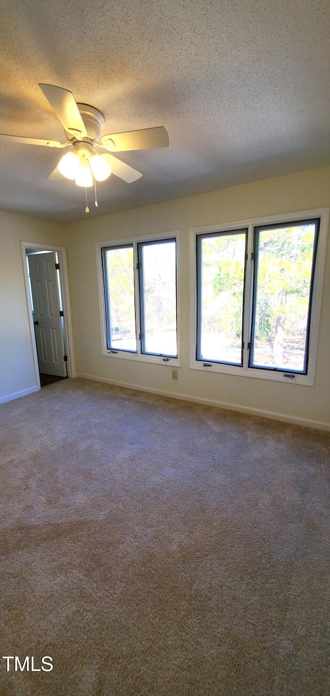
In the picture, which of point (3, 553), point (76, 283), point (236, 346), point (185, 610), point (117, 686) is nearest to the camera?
point (117, 686)

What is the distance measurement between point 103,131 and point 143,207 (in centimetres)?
168

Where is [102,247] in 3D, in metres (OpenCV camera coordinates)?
(-0.90, -1.45, 4.04)

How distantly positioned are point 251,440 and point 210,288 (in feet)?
5.66

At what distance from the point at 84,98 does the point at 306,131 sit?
1447 millimetres

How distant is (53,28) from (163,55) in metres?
0.47

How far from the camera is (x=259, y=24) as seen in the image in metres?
1.15

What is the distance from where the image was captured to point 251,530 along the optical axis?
168 centimetres

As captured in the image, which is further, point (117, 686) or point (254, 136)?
point (254, 136)

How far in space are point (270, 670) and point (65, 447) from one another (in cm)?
207

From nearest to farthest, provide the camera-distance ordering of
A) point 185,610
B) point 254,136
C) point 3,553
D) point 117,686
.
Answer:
point 117,686
point 185,610
point 3,553
point 254,136

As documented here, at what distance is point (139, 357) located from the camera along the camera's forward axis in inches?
156

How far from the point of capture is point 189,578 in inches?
55.4

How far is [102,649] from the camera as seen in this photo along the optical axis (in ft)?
3.72

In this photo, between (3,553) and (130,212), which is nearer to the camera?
(3,553)

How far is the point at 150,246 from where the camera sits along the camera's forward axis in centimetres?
364

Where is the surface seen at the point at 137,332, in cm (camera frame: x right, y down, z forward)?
(-38, -22, 390)

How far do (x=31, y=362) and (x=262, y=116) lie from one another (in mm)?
3864

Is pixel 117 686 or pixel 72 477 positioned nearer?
pixel 117 686

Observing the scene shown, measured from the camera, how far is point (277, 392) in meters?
3.02

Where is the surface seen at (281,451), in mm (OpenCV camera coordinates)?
(1034, 920, 2480)

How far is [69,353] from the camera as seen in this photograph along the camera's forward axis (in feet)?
15.4

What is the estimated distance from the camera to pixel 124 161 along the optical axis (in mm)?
2252
